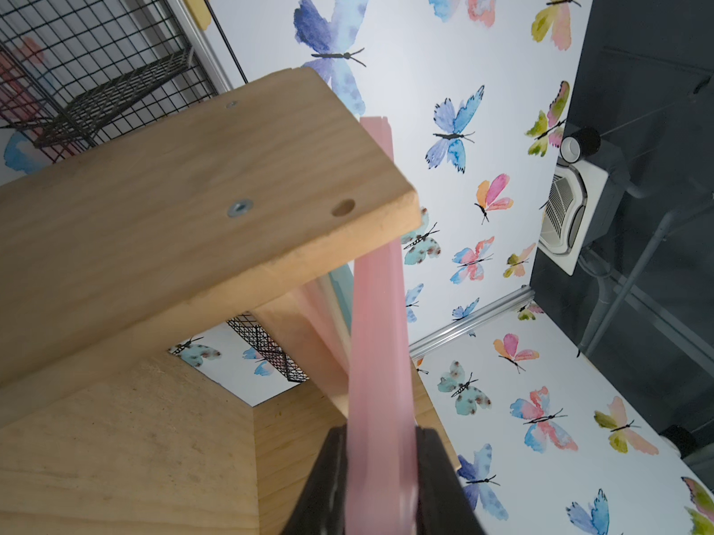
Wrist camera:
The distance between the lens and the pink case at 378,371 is 8.6cm.
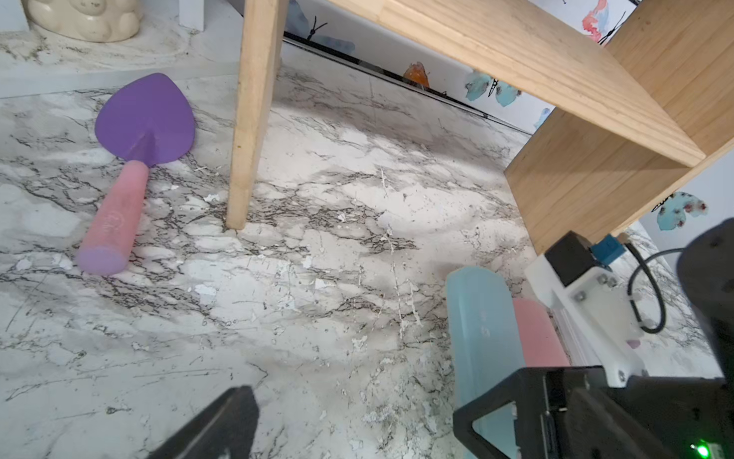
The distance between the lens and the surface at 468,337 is 24.1cm.
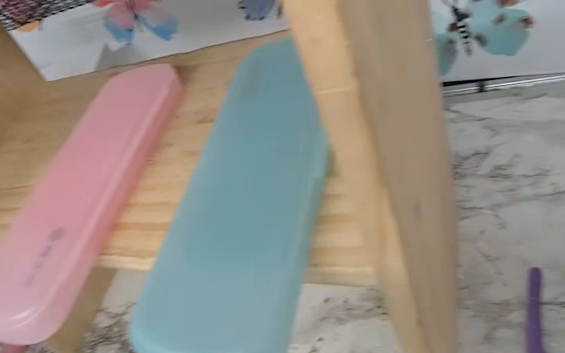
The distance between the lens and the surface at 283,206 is 22.6cm.
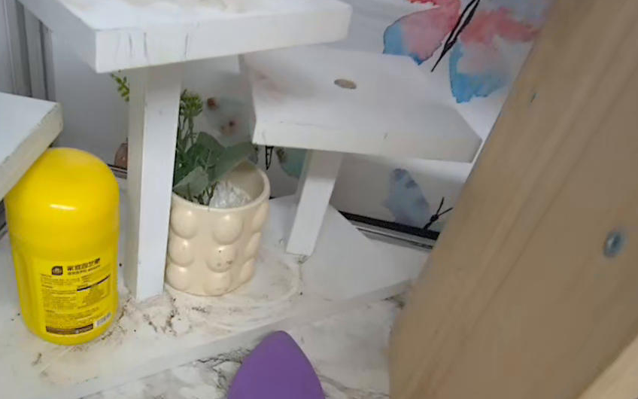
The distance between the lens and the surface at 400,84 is 44.5cm.
